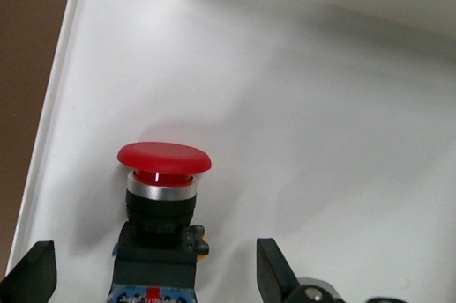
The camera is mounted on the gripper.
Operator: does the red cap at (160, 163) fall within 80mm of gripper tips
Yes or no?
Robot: Yes
